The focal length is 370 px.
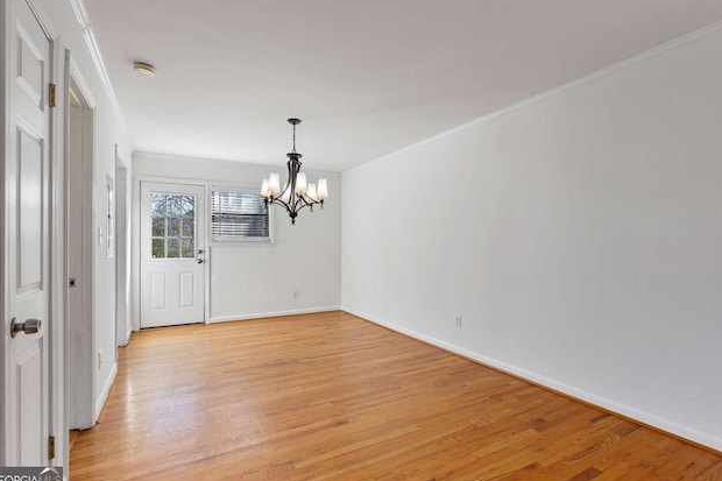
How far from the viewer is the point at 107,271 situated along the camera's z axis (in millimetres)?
3094

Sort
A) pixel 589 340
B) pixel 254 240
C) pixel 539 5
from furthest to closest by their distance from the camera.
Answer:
pixel 254 240
pixel 589 340
pixel 539 5

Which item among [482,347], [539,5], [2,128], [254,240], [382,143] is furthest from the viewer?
[254,240]

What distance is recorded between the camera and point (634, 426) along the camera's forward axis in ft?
8.13

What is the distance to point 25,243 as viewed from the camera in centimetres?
134

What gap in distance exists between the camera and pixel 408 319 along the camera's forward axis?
15.9 feet

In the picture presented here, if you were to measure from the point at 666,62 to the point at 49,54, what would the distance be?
3.47 m

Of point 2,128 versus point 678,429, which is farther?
point 678,429

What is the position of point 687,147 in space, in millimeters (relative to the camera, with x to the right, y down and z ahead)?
(2060, -588, 2340)

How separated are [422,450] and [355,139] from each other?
3.37m

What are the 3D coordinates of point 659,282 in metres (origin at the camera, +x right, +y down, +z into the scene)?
(1.98, 0.28, 2.45)

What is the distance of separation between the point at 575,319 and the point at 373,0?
2.69m

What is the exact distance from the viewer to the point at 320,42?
7.74 feet

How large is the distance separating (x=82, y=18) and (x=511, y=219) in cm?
346

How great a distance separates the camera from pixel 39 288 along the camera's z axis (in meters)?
1.49

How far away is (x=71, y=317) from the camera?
2.36 metres

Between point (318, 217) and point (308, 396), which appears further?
point (318, 217)

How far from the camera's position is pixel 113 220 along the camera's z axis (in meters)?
3.44

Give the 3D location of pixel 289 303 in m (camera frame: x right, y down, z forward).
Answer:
(-1.17, 1.03, 6.07)

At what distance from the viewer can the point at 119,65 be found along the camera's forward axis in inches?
105

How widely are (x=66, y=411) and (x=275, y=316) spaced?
13.5 feet

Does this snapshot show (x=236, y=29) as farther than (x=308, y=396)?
No

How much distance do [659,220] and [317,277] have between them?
15.7 feet
